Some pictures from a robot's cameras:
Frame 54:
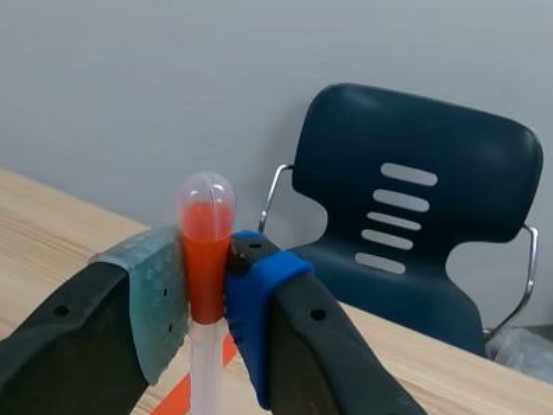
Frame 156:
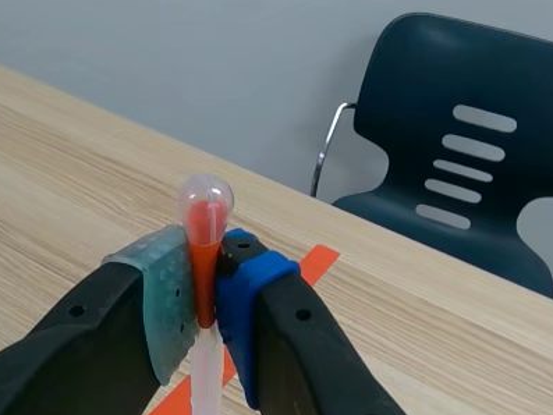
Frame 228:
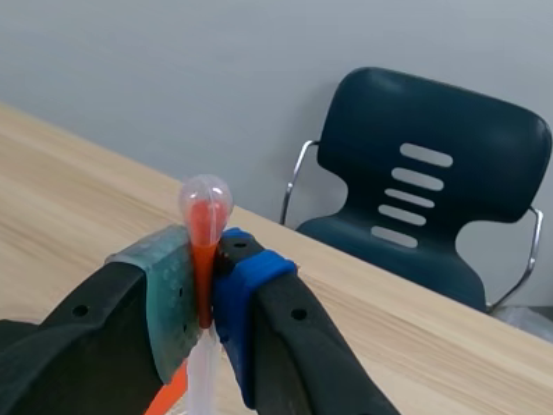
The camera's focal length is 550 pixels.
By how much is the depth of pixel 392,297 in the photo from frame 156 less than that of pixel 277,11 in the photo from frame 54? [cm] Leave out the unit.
64.3
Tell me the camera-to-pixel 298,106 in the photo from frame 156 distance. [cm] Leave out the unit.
109.0
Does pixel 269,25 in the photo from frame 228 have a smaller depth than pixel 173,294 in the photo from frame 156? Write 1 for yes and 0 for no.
0
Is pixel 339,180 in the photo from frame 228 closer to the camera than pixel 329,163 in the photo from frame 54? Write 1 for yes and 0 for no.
0
